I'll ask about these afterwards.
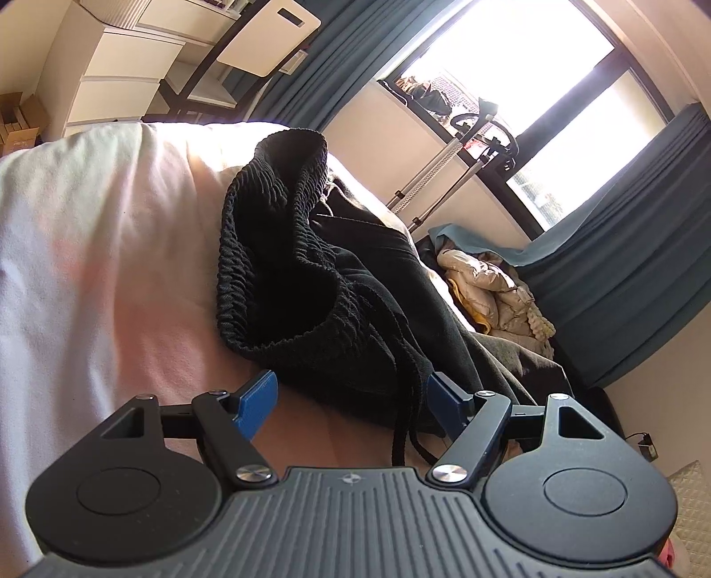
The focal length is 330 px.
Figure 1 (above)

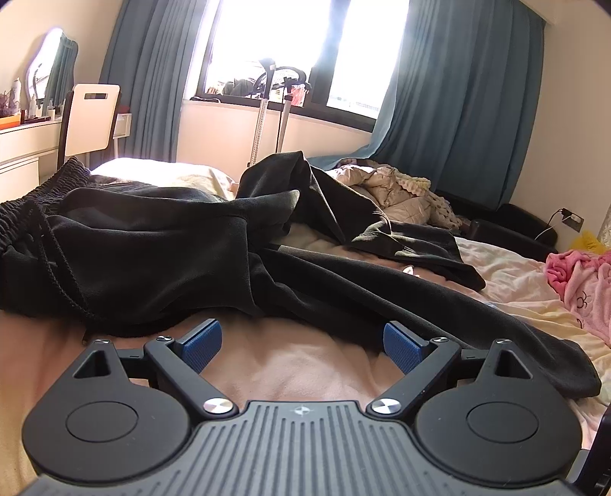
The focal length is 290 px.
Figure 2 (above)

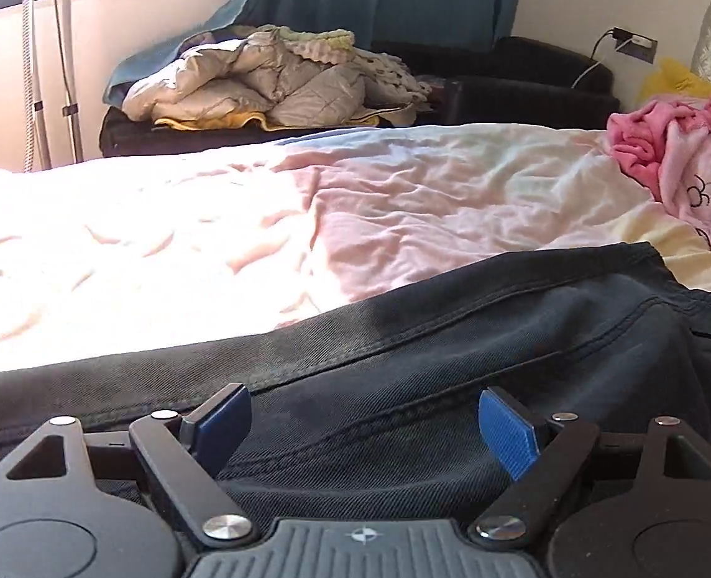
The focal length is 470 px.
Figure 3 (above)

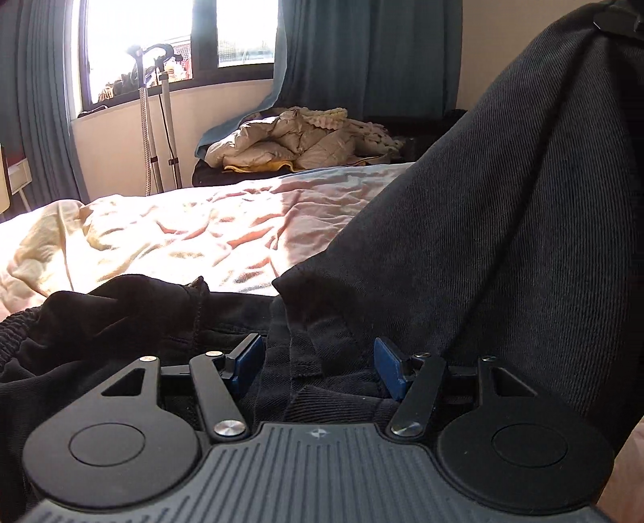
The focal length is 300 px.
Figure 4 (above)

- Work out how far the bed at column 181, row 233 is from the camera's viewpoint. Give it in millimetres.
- Estimated at 418 mm.
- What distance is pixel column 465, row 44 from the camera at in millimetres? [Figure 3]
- That's 1727 mm.
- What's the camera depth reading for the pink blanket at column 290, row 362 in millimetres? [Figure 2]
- That's 231 mm.
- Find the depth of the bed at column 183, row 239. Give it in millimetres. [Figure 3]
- Looks like 370 mm.
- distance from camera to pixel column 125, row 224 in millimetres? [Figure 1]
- I'd say 211 mm.
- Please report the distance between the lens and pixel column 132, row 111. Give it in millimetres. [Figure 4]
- The depth is 1264 mm.
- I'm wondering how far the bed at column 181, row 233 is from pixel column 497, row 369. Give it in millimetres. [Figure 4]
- Roughly 435 mm.
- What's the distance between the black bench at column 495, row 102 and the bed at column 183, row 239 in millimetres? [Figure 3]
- Estimated: 953 mm.
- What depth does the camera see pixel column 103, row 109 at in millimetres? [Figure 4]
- 1205 mm.
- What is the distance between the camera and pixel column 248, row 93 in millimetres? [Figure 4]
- Depth: 1421 mm.
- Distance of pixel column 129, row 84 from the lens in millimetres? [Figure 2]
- Somewhere near 1402 mm.
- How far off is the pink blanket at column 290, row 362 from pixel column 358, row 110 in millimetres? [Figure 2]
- Around 1851 mm, point to point.
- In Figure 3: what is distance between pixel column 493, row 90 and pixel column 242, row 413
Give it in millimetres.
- About 1130 mm, straight-line.
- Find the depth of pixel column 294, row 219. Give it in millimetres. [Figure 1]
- Pixel column 294, row 219 sits about 294 mm away.
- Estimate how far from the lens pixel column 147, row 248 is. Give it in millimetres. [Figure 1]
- It's about 217 mm away.
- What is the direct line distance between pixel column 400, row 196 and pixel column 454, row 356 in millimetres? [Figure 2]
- About 1314 mm, straight-line.
